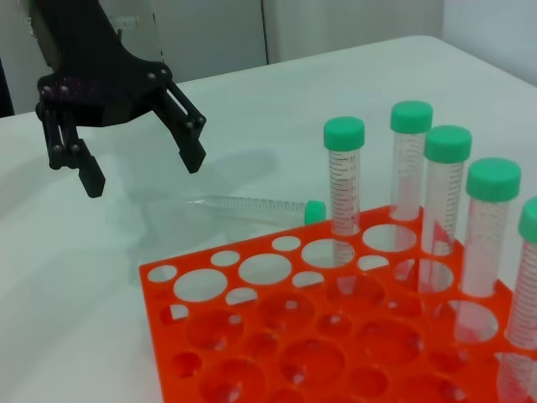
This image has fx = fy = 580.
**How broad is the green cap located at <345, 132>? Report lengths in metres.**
0.020 m

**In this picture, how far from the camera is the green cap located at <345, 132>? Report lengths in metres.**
0.305 m

